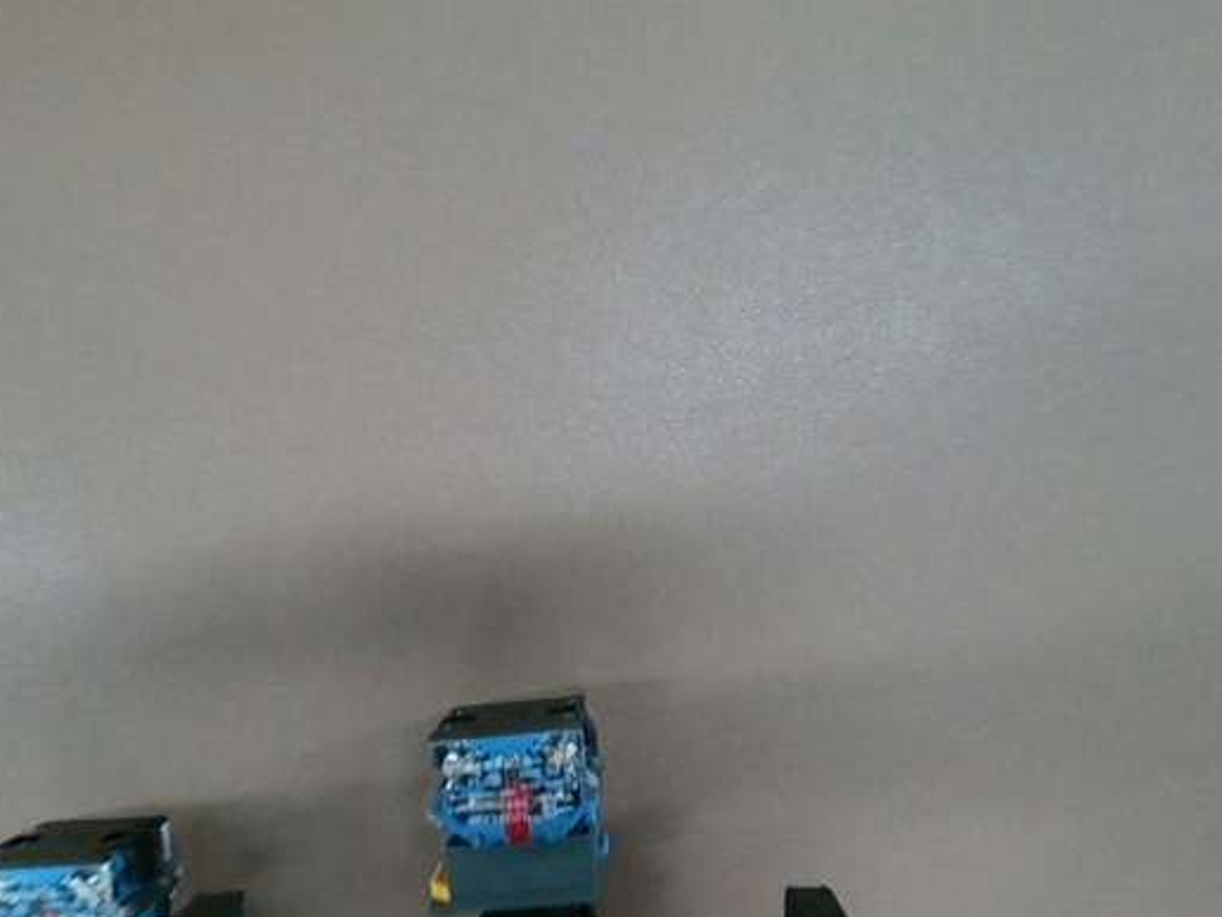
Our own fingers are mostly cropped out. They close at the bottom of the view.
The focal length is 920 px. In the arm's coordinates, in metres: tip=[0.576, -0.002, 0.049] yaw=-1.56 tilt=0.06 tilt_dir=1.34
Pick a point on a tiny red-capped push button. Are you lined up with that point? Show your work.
Tiny red-capped push button: pixel (522, 889)
Spot straight below the gripper: (533, 834)
Error right in the image ≈ -0.002 m
Error up in the image ≈ -0.012 m
Image right, in the arm's axes = (cos(yaw), sin(yaw)) = (cos(-1.56), sin(-1.56)) = (0.011, -1.000)
Image up, in the arm's axes = (-sin(yaw), cos(yaw)) = (1.000, 0.011)
Move = error right × image right + error up × image up = -0.002 × (0.011, -1.000) + (-0.012) × (1.000, 0.011) = (-0.012, 0.002) m
Goal = tip + move = (0.576, -0.002) + (-0.012, 0.002) = (0.564, 0.000) m
Distance to move = √((-0.012)² + 0.002²) = 0.012 m
Lined up (within 0.02 m)? 0.012 < 0.02, so yes
